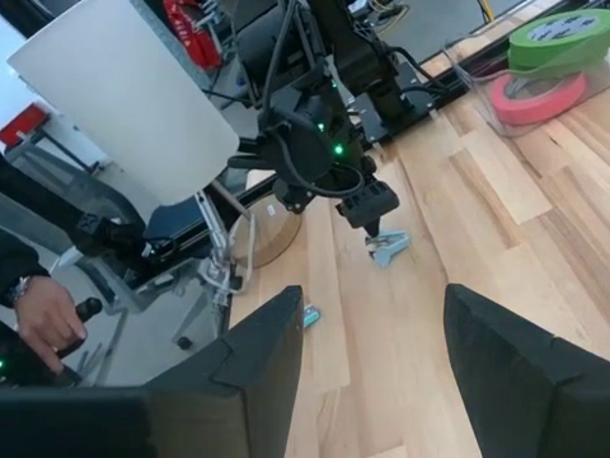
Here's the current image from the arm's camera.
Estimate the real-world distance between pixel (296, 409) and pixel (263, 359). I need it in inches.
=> ~17.3 inches
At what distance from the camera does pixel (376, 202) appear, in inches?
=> ~16.3 inches
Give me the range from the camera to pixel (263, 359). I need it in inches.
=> ~2.6 inches
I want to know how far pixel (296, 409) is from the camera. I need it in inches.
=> ~18.3 inches
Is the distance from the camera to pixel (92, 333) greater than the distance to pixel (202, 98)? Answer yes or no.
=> yes
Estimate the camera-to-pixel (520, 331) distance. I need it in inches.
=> ~2.9 inches
